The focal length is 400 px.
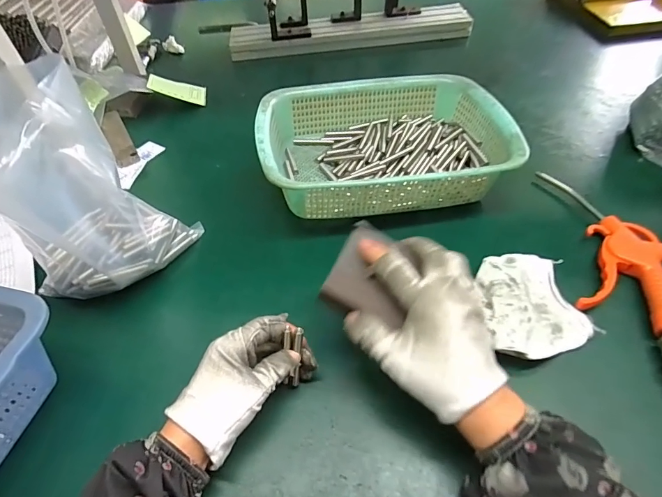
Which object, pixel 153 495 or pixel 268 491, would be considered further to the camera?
pixel 268 491

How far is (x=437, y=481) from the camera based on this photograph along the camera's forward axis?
0.296m

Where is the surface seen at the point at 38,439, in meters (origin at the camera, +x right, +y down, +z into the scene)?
(-0.295, 0.192, 0.383)

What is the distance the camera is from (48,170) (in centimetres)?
29.7

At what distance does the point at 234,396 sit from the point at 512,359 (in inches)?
9.65

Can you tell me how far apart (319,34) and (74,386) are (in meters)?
0.755

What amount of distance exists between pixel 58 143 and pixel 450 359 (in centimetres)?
33.6

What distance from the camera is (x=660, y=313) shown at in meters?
0.363

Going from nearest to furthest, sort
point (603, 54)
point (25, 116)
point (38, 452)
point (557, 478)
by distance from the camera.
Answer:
point (557, 478)
point (25, 116)
point (38, 452)
point (603, 54)

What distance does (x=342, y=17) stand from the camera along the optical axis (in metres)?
0.853

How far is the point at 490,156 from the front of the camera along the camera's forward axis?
19.22 inches

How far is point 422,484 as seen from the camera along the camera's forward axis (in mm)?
295

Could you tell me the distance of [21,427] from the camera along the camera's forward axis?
31.7 cm

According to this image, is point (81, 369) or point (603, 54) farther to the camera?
point (603, 54)

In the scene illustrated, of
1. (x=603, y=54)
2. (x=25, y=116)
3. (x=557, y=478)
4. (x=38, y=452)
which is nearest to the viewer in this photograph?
(x=557, y=478)

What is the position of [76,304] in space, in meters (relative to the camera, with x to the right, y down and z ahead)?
(-0.278, 0.061, 0.417)

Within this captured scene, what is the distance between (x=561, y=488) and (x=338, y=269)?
0.188m

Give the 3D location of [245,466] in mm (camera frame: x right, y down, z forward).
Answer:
(-68, 172, 308)

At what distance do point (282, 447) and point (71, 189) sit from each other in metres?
0.278

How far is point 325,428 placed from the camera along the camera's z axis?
324 mm

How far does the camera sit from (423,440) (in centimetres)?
31.7

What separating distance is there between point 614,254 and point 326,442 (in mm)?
336

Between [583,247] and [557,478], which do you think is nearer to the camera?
[557,478]
